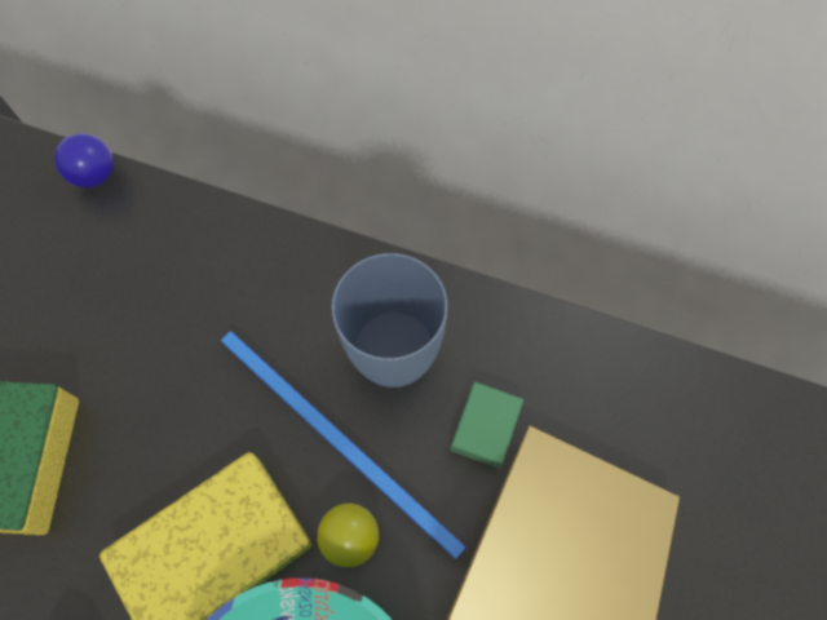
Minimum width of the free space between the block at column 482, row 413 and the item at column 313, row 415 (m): 0.044
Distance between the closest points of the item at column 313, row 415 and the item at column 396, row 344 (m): 0.041
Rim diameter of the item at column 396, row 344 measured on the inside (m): 0.071
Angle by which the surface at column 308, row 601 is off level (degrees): 60
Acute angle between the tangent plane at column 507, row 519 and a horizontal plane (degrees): 25
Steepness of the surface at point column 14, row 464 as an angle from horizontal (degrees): 0
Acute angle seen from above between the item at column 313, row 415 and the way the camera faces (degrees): 47
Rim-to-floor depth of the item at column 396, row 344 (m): 0.085
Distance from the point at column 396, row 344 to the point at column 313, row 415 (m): 0.081
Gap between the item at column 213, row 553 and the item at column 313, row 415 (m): 0.042
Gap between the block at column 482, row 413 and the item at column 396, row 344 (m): 0.032
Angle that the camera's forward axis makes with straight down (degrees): 22
